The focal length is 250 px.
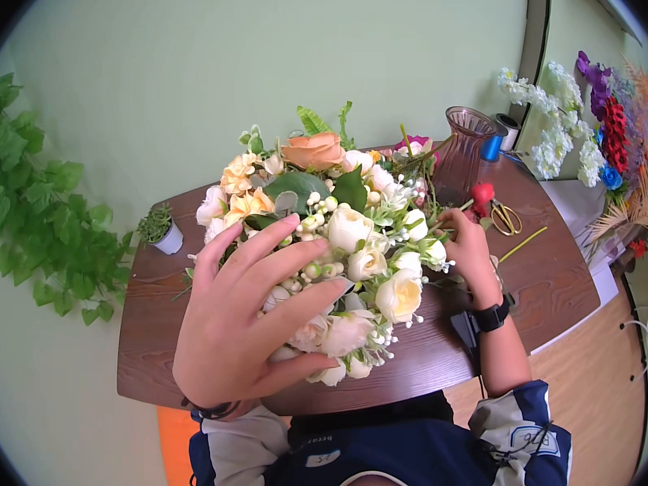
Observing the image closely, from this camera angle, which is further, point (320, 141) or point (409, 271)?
point (320, 141)

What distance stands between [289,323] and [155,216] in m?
0.57

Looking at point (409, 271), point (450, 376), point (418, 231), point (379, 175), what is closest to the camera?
point (409, 271)

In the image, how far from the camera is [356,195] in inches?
7.42

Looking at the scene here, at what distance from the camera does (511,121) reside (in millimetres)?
520

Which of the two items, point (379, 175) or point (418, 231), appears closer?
point (418, 231)

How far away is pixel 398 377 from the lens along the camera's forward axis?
1.116 feet

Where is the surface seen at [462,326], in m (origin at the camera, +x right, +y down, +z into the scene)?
(0.207, 0.123, 0.316)

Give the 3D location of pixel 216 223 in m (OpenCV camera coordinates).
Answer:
(-0.091, -0.016, 0.198)

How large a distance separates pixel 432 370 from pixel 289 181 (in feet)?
1.18

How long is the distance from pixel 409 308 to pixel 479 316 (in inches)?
9.71

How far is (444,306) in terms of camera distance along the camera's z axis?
390mm

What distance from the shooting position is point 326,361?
0.15 m

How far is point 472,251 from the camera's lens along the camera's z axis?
301 mm

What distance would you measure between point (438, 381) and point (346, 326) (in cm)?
30.4

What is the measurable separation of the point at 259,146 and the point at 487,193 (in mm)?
363

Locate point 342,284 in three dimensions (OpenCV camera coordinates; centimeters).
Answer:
(1.2, 2.6, 15.5)

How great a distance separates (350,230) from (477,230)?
265 millimetres

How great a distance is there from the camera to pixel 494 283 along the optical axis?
0.954ft

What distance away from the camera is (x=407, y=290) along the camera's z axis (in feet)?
0.47

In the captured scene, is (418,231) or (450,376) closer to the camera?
(418,231)

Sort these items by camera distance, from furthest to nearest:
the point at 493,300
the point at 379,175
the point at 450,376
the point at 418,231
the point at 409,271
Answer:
the point at 450,376 → the point at 493,300 → the point at 379,175 → the point at 418,231 → the point at 409,271

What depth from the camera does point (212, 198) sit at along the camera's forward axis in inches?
7.84
